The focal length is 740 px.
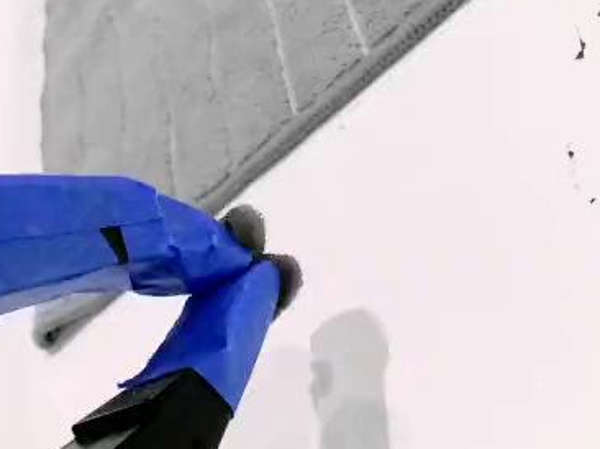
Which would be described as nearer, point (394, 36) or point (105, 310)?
point (394, 36)

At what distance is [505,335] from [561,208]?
0.078 ft

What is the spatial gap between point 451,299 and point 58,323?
0.15 meters

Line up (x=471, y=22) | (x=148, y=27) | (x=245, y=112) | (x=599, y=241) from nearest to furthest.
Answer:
(x=599, y=241)
(x=471, y=22)
(x=245, y=112)
(x=148, y=27)

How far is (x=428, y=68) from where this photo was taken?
0.16 metres

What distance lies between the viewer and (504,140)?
0.14 m

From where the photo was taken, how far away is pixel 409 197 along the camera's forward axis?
15.1cm

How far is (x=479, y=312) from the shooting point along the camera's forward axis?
13.2cm

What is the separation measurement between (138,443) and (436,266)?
7.0cm

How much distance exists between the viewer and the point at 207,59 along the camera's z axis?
22.1cm

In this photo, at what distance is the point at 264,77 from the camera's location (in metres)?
0.20

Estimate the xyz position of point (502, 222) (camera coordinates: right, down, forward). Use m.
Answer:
(0.037, 0.000, 0.133)

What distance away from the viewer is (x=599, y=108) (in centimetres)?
12.5

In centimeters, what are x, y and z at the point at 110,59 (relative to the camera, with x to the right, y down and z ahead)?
(-6.9, -6.0, 27.1)

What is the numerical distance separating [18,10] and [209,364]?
31.4 cm

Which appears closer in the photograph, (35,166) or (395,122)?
(395,122)

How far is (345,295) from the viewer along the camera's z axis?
157mm

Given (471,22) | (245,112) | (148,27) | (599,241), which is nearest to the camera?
(599,241)

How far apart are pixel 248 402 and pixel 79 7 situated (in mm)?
207

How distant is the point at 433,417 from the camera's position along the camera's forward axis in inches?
5.26

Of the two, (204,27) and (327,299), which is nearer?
(327,299)

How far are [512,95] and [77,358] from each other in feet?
0.50

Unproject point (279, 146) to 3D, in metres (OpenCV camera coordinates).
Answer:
(-0.005, -0.019, 0.183)
